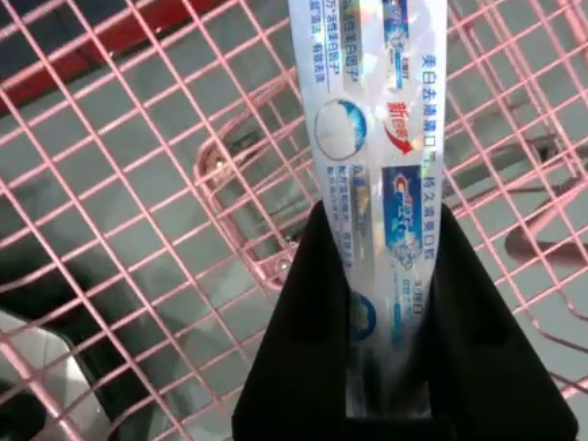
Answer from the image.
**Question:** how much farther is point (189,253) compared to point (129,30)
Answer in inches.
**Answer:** ~5.1 inches

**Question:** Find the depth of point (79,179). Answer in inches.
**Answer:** ~33.9 inches

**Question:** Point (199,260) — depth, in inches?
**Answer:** ~33.9 inches

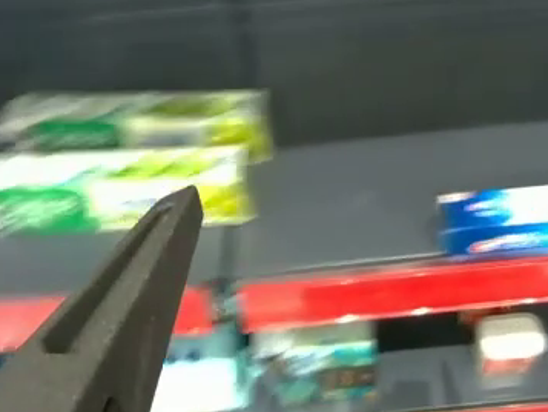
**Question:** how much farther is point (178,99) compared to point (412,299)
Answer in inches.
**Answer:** ~3.6 inches

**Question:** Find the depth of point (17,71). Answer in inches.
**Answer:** ~24.8 inches

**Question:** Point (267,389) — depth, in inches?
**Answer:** ~29.2 inches

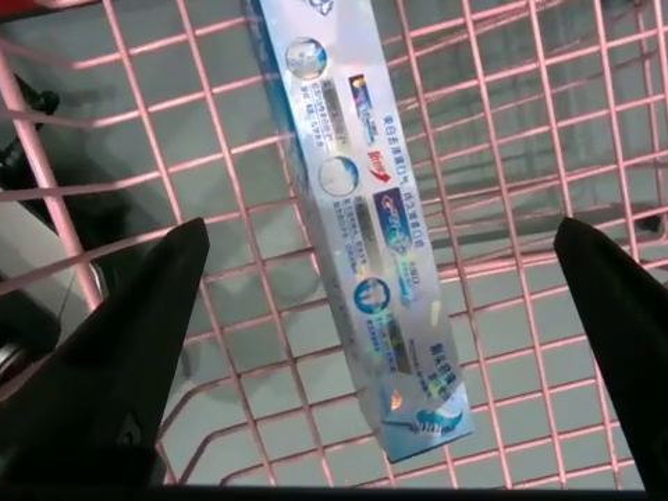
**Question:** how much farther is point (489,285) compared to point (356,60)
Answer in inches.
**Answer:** ~26.4 inches

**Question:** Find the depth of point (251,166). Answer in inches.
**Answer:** ~31.1 inches

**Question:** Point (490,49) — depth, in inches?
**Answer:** ~28.1 inches

